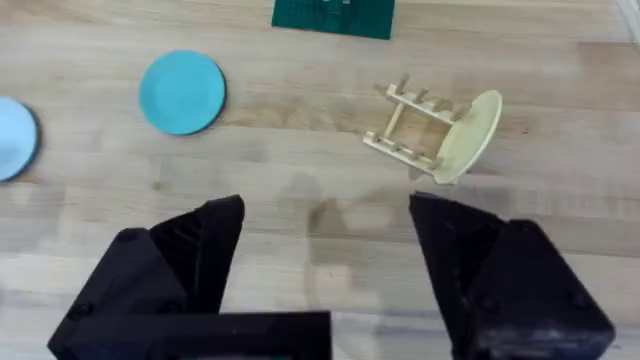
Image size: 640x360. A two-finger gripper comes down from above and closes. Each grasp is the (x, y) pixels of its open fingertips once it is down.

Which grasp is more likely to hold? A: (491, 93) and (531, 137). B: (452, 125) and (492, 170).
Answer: B

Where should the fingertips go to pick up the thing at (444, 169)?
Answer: [[467, 92], [515, 108]]

